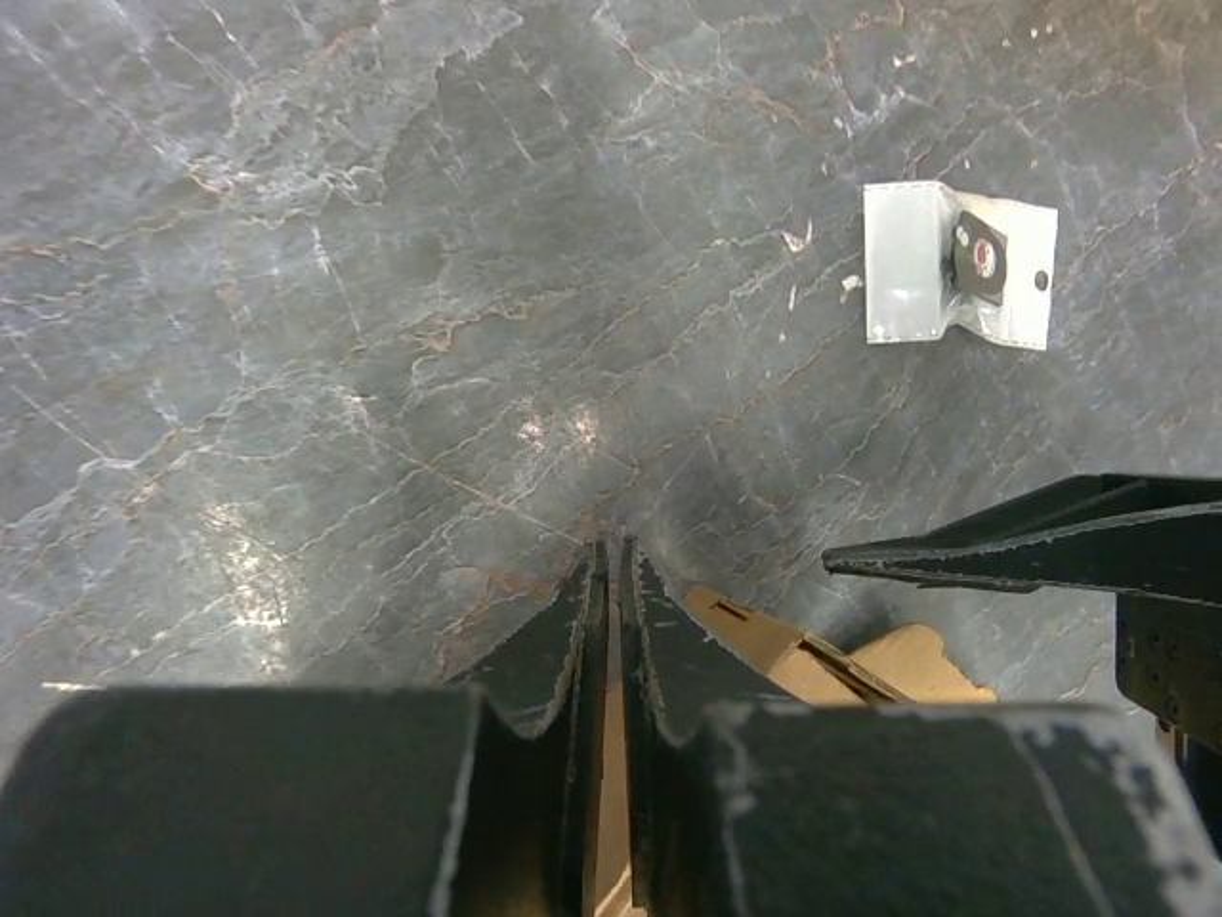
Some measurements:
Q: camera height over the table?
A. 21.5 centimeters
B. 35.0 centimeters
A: A
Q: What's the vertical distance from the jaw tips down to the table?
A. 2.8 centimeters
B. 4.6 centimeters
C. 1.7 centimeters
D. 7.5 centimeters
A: D
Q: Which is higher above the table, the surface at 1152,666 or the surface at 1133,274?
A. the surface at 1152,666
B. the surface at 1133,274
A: A
